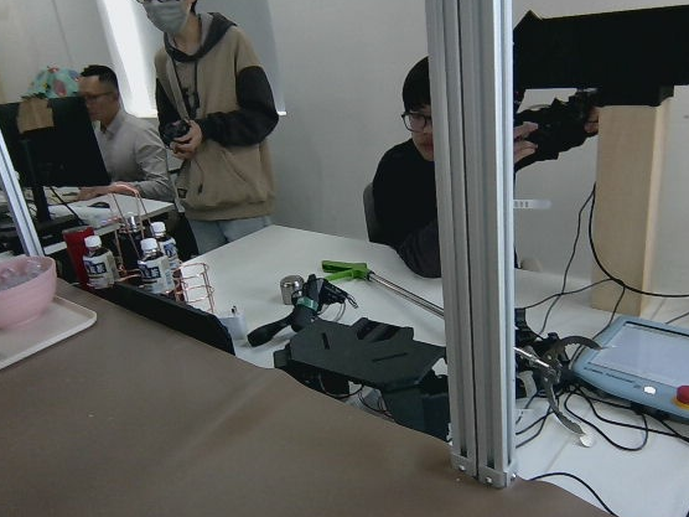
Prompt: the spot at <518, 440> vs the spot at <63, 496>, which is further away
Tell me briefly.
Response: Probably the spot at <518, 440>.

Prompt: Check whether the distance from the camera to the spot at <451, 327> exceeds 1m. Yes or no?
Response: no

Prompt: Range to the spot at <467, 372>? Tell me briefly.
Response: 0.571m or so.

